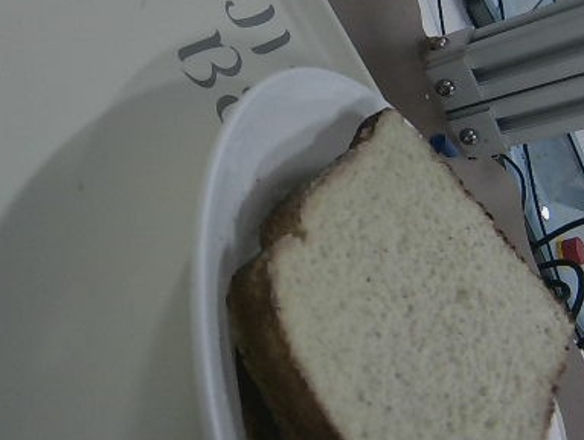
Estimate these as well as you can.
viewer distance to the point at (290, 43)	29 cm
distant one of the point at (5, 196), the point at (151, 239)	The point at (151, 239)
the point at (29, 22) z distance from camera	19 cm
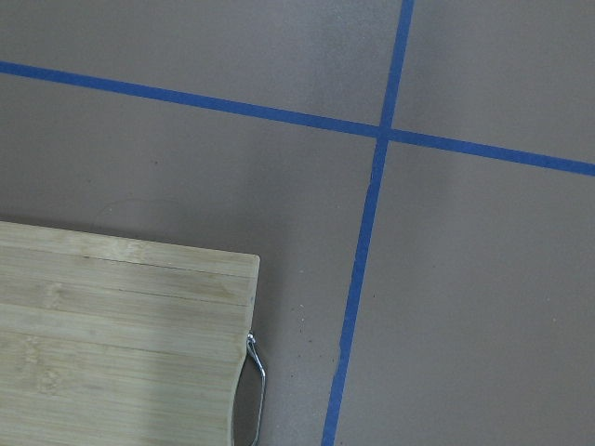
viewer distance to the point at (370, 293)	37 cm
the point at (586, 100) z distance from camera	37 cm
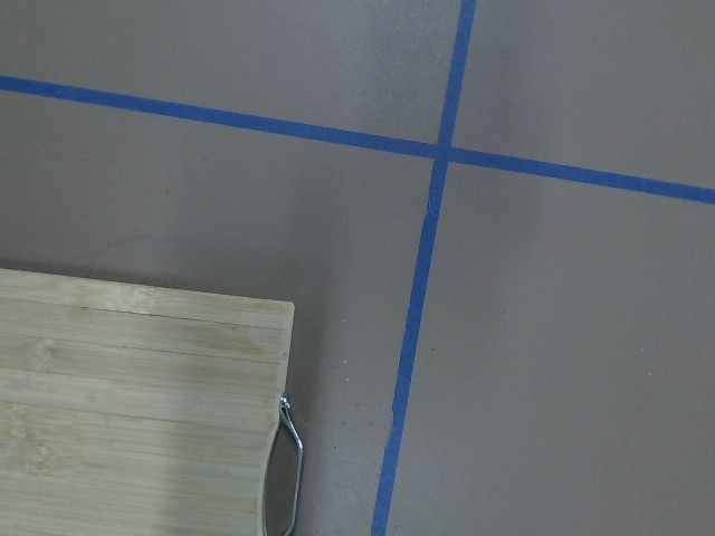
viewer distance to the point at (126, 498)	34 cm
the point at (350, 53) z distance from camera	37 cm
